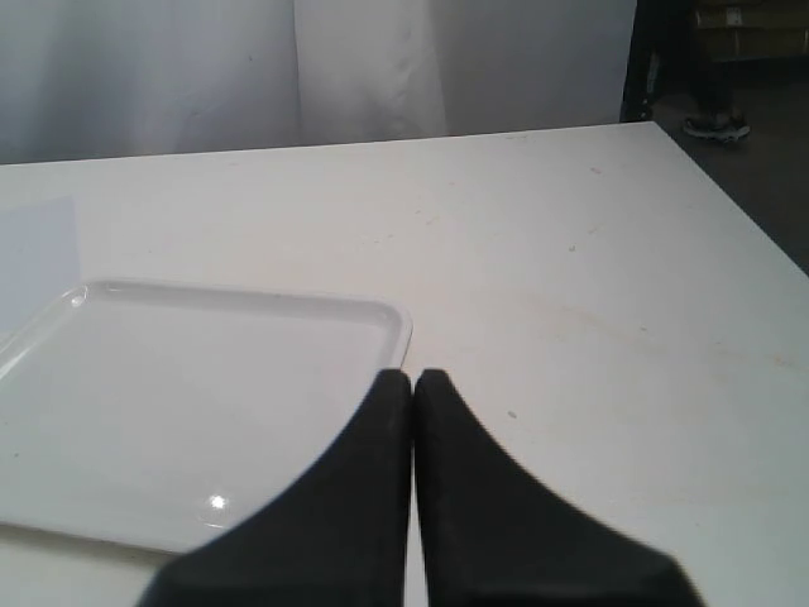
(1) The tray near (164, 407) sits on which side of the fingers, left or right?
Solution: The answer is left.
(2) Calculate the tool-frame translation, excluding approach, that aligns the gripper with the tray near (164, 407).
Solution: It's 0.139 m left and 0.127 m down in the gripper's frame.
